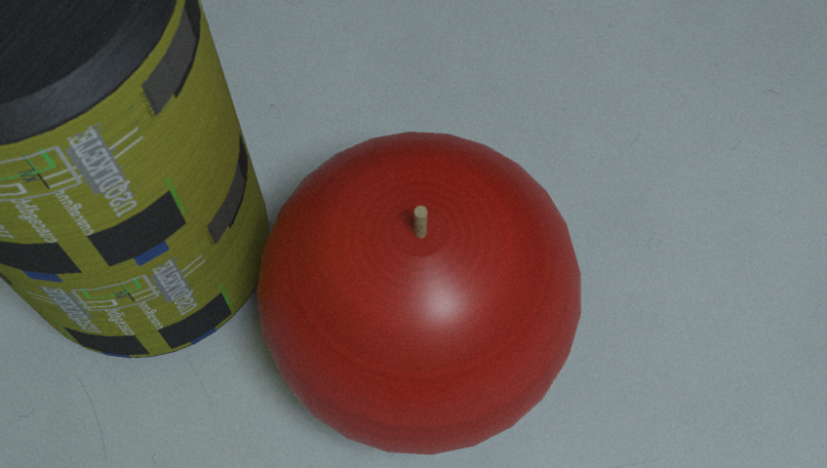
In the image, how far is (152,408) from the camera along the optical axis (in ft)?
0.85

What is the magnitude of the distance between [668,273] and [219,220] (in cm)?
12.4

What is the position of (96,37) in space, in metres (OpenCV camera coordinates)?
(-0.050, -0.031, 0.159)

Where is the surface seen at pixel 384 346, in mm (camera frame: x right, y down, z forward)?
(-6, 22, 201)

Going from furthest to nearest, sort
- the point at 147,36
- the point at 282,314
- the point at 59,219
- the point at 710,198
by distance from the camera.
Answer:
the point at 710,198 > the point at 282,314 > the point at 59,219 > the point at 147,36

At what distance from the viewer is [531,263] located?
208 mm

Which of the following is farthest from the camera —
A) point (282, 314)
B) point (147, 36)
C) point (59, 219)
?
point (282, 314)

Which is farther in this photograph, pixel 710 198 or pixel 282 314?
pixel 710 198

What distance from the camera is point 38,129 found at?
0.16 meters

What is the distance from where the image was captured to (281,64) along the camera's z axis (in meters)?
0.30

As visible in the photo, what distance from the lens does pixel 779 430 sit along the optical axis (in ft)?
0.84

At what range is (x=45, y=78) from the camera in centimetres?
15.6

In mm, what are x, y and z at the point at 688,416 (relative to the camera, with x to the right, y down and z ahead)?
(70, 47, 259)

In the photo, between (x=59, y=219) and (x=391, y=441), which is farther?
(x=391, y=441)

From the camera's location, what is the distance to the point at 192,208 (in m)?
0.21

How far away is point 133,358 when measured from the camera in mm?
265

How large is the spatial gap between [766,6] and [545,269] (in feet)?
0.49

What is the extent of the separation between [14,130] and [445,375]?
0.09 meters

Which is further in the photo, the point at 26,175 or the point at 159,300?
the point at 159,300

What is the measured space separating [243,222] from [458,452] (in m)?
0.08

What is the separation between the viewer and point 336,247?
0.675 feet

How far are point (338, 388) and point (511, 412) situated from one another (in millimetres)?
38
